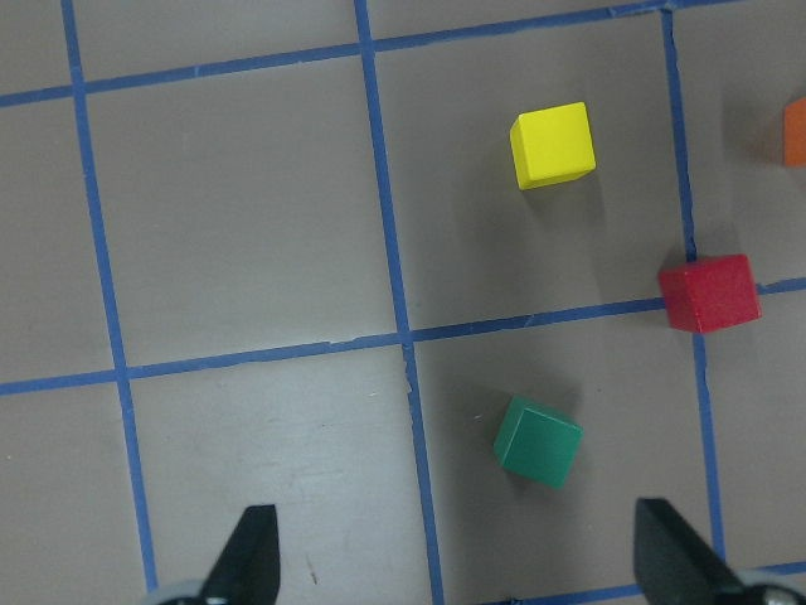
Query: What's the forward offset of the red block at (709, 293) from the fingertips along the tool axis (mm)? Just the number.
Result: 277
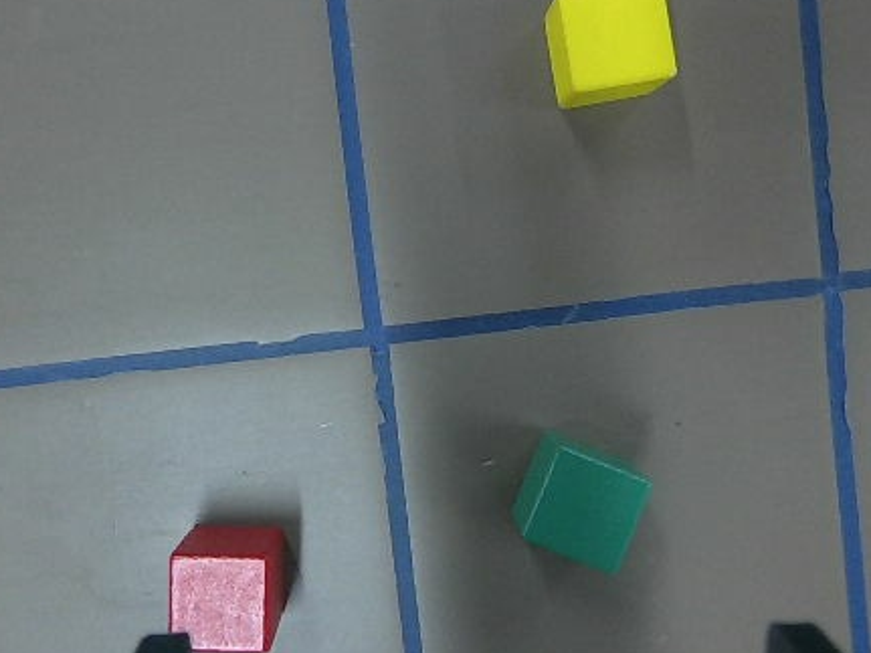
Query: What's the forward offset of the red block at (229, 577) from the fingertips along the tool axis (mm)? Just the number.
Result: 277
